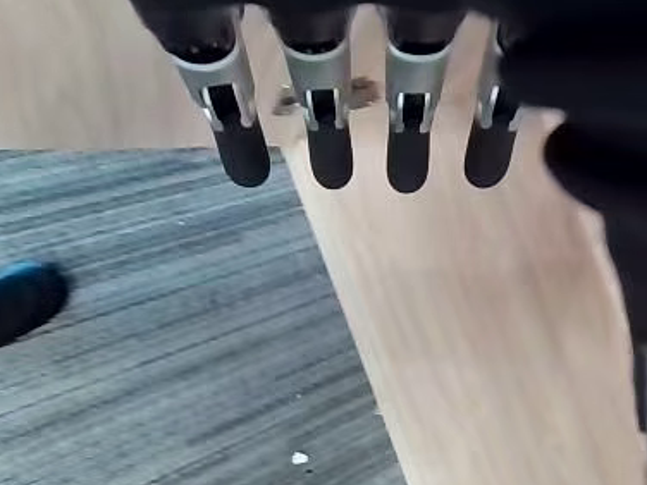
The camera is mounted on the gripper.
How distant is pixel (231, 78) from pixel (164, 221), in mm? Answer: 508 millimeters
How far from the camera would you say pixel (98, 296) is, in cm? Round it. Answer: 57 centimeters
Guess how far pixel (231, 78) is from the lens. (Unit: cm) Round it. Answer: 12 centimeters
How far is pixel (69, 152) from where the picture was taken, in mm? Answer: 595 millimeters
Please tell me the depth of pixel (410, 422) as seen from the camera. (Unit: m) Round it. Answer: 0.57 meters
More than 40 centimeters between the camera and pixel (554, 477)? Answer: yes
